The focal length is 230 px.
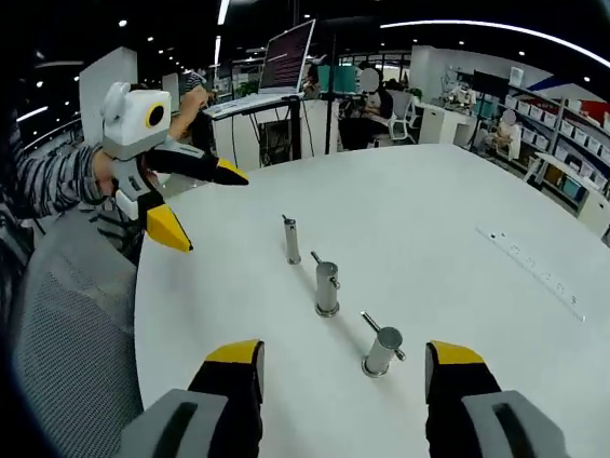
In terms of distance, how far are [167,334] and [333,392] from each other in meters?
0.197

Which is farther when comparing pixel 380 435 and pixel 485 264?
pixel 485 264

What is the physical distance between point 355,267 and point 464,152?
86.9cm

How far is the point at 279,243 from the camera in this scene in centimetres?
33.8

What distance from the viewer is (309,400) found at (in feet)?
0.529

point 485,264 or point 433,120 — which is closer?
point 485,264

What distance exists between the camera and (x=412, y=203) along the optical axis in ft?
1.371

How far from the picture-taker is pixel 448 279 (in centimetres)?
25.9

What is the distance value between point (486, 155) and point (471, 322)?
4146 millimetres

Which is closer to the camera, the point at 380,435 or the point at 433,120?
the point at 380,435

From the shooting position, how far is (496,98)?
289.9 centimetres

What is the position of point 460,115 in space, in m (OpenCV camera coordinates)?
(2.286, -1.815, 2.584)

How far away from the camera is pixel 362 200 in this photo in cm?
43.0

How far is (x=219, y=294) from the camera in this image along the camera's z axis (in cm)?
26.5

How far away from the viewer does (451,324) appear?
20.4 cm

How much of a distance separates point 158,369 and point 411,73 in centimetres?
639.2

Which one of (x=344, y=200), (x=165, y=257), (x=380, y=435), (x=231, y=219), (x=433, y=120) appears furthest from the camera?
(x=433, y=120)

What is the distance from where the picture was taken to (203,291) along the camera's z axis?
0.269 metres

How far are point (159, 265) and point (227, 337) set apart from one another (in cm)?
18.5

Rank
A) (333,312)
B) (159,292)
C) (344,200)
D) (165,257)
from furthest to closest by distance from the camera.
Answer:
(344,200)
(165,257)
(159,292)
(333,312)

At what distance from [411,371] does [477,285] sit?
0.166 meters

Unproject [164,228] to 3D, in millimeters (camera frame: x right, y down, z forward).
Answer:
(-112, -2, 157)

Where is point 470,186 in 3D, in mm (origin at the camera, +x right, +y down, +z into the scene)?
(443, -126, 498)
